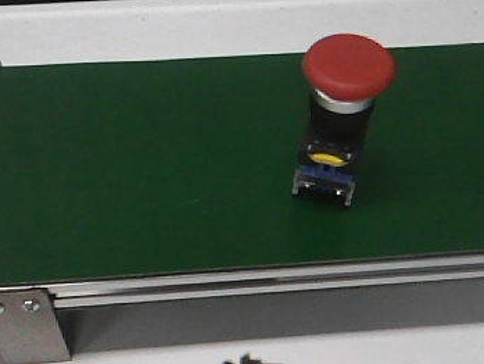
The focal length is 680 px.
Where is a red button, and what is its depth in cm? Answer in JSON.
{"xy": [348, 67], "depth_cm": 28.4}
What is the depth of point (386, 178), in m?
0.35
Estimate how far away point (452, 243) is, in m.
0.33
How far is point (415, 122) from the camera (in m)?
0.37
